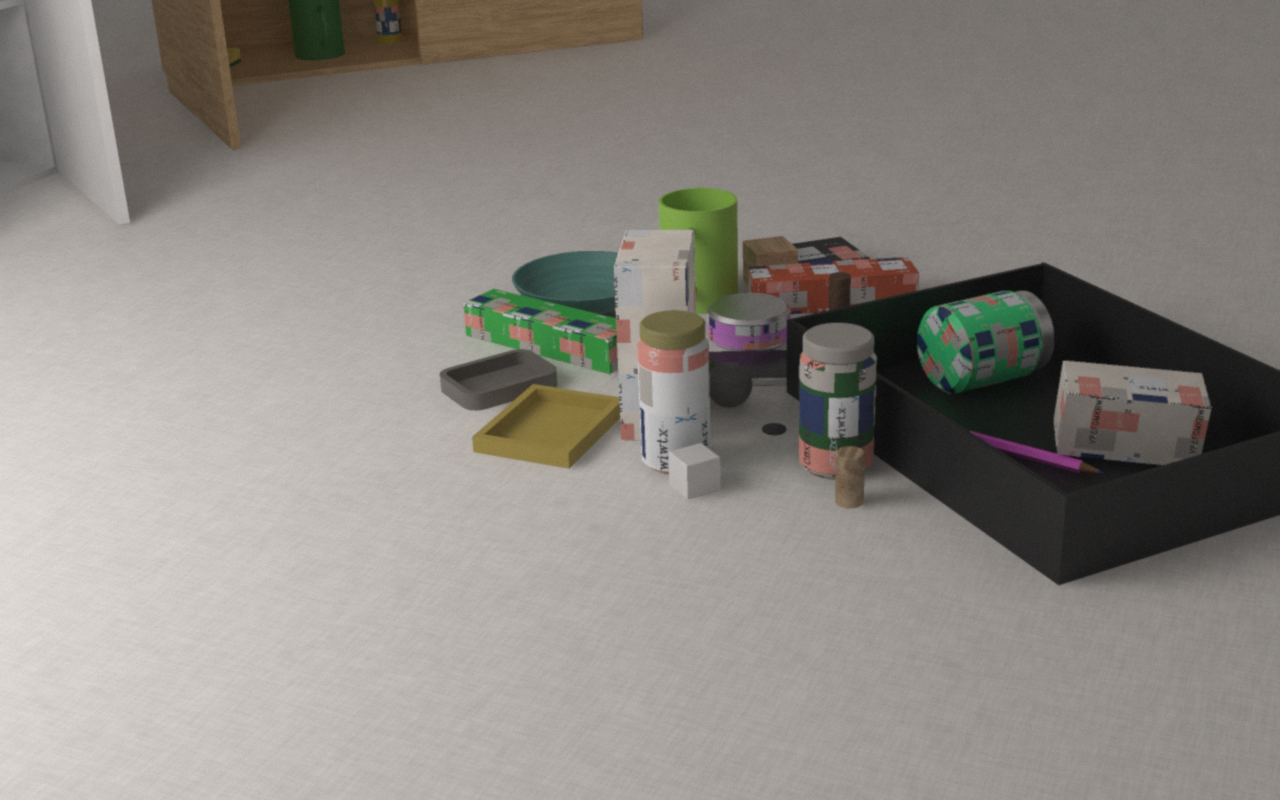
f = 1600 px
How distant is the tray at (496, 379) from the jar at (672, 385)? (in m) Answer: 0.29 meters
What depth would a depth sensor at the camera report for pixel (50, 478)? (in m) Answer: 1.42 meters
How much distance separates the camera from the jar at (672, 385)? (in m) Answer: 1.34 meters
how far away is pixel (270, 774) from pixel (814, 516)
(in m) Answer: 0.49 meters
From where this photo was taken, how far away is the tray at (496, 379)? (in m) Answer: 1.57 meters
Need depth of pixel (807, 427) from the camera. (in m) Answer: 1.35 meters
I'm trying to tell which is farther from the camera, pixel (399, 655) or pixel (582, 436). Answer: pixel (582, 436)
How far apart, point to point, are pixel (807, 427) and pixel (582, 436)? (in m) Answer: 0.20 meters
